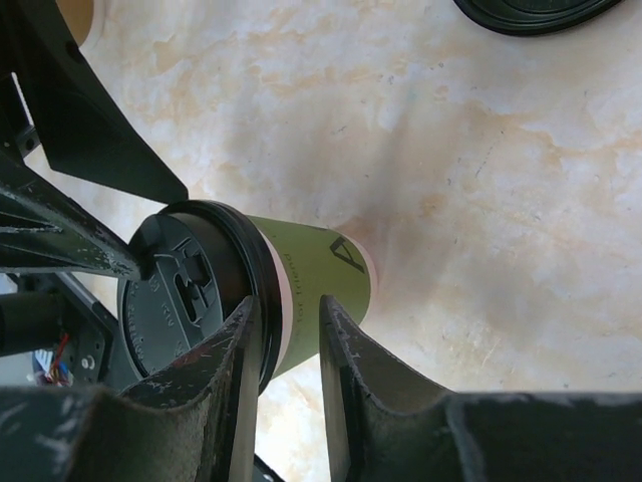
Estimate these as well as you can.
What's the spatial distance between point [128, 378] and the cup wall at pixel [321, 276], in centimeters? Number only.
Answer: 29.0
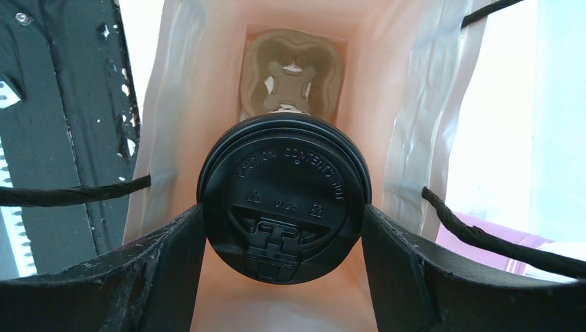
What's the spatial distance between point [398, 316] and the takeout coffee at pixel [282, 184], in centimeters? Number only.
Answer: 7.0
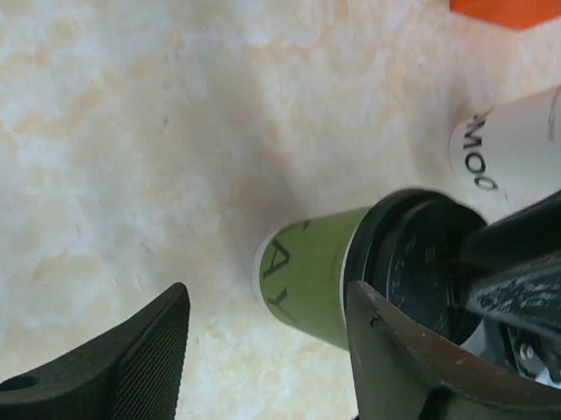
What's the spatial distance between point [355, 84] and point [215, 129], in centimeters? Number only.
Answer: 12.3
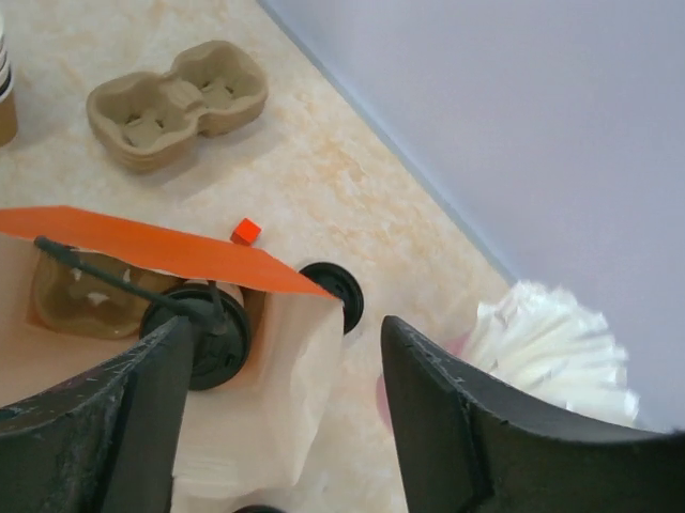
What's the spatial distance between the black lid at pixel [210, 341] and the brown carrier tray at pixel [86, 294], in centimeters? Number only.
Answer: 15.0
